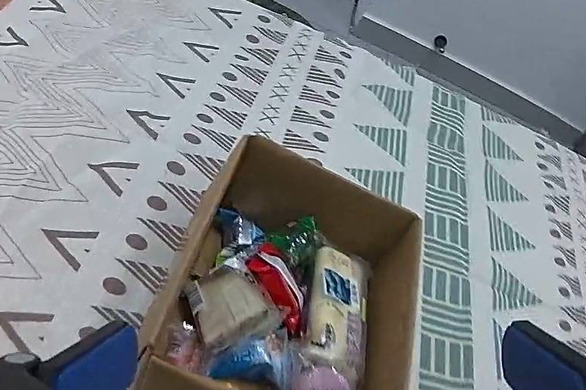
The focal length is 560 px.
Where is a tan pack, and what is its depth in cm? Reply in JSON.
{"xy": [233, 304], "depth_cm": 35.3}
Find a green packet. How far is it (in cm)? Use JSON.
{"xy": [296, 233], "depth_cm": 42.3}
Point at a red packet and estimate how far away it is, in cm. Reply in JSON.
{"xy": [278, 281], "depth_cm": 38.2}
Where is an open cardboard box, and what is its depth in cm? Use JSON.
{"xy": [393, 292], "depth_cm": 40.0}
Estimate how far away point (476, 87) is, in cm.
172.5
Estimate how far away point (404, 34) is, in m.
1.72
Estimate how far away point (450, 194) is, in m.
0.62
